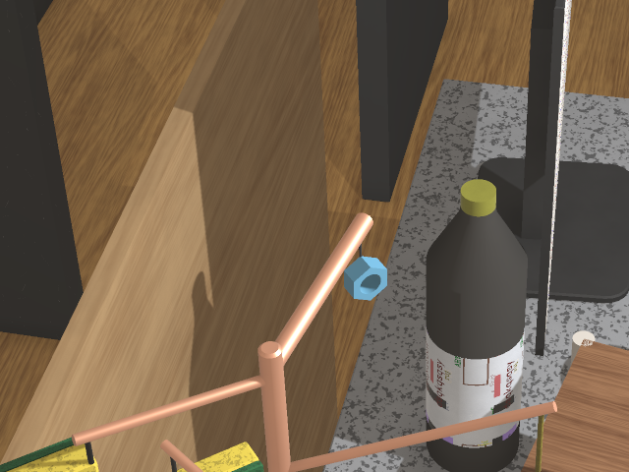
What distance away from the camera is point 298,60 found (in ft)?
6.785

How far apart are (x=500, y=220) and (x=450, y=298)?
0.260ft

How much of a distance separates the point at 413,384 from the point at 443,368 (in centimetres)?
17.4

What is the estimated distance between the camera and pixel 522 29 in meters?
3.647

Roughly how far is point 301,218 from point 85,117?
4.523 feet

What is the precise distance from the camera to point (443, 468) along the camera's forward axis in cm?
168.5

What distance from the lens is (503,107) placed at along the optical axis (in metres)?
2.099

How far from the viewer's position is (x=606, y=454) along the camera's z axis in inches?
58.10

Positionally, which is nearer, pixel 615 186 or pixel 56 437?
pixel 56 437

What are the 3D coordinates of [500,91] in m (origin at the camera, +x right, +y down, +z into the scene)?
(0.220, -0.170, 2.123)

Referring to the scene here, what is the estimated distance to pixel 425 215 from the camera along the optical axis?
1.959 metres

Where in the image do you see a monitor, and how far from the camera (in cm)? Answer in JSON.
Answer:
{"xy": [580, 194], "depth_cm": 196.0}

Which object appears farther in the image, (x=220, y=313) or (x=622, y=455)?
(x=220, y=313)

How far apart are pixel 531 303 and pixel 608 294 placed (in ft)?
0.261

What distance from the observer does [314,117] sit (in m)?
2.191

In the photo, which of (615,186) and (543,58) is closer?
(543,58)

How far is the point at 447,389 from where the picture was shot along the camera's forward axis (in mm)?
1611

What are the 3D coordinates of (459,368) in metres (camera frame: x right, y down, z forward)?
(0.128, 0.117, 1.585)

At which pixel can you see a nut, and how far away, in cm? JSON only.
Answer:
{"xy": [365, 277], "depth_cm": 119.2}
